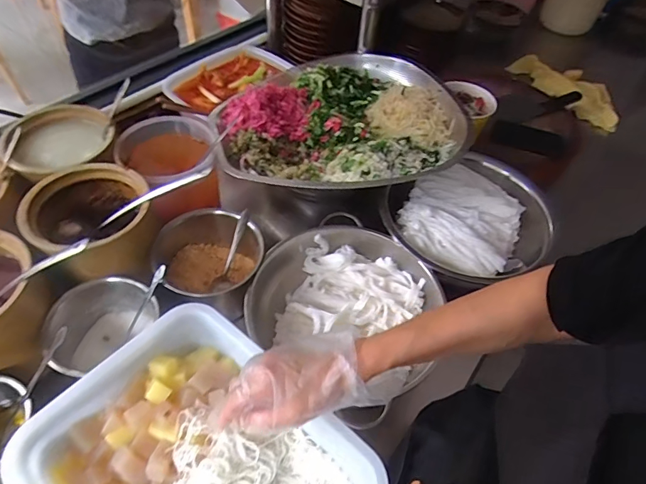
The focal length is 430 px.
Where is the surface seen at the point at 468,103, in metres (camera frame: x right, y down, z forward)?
(0.319, -0.304, 0.941)

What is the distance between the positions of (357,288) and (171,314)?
0.28 meters

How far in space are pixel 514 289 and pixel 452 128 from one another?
47.9 cm

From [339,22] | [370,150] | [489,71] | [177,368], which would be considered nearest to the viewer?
[177,368]

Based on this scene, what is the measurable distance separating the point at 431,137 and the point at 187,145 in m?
0.44

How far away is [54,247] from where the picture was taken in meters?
0.54

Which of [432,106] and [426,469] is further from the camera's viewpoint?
[432,106]

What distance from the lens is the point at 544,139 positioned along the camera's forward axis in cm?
110.0

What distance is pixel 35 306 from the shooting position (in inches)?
21.27

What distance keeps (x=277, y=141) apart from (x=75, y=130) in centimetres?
32.6

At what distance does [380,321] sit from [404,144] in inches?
12.35

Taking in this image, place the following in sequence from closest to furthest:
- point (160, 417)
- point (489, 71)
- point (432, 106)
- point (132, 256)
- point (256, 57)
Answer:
1. point (160, 417)
2. point (132, 256)
3. point (432, 106)
4. point (256, 57)
5. point (489, 71)

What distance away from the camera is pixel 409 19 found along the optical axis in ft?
3.49

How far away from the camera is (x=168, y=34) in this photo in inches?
48.08

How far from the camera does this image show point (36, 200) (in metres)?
0.57

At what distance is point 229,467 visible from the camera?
0.47 metres

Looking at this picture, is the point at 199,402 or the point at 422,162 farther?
the point at 422,162

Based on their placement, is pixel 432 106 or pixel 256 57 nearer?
pixel 432 106

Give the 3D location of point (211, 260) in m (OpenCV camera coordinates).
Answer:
(-0.185, 0.031, 0.712)

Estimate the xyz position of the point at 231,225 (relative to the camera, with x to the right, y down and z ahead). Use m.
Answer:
(-0.143, -0.026, 0.672)

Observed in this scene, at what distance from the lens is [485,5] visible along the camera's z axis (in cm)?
161.3

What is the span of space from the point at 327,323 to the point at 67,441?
1.130 feet

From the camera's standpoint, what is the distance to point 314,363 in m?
0.41
